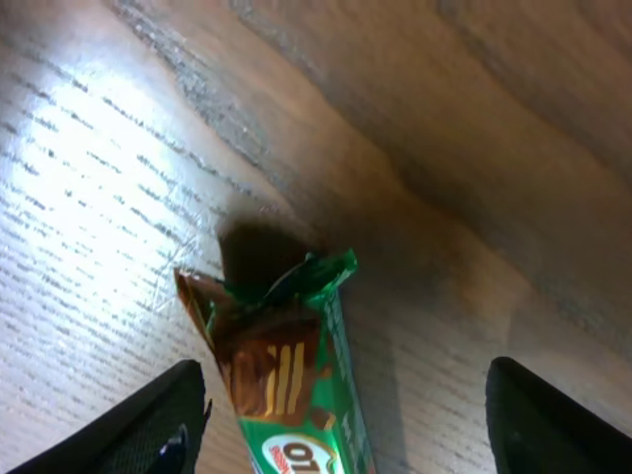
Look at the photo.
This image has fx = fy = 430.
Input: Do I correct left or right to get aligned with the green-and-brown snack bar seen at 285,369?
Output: left
